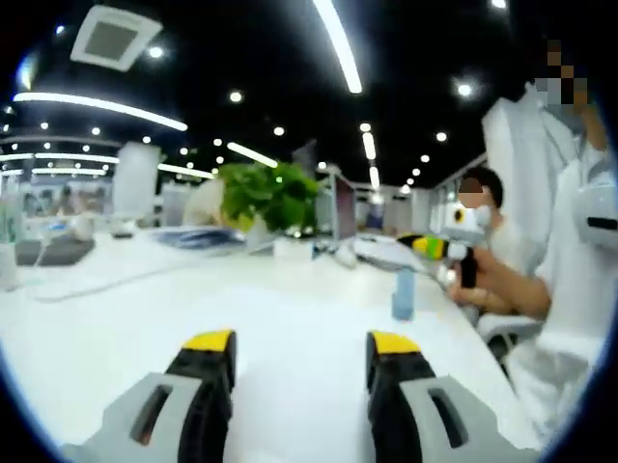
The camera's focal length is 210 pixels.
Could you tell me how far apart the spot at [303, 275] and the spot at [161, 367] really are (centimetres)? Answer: 31.3 centimetres
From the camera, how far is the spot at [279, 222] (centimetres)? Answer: 52.1 centimetres
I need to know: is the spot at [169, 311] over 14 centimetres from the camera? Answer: yes
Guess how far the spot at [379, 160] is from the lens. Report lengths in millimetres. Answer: 5042 millimetres
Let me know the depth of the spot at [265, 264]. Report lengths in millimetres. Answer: 450 millimetres
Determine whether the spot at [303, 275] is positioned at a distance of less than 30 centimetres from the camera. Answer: no
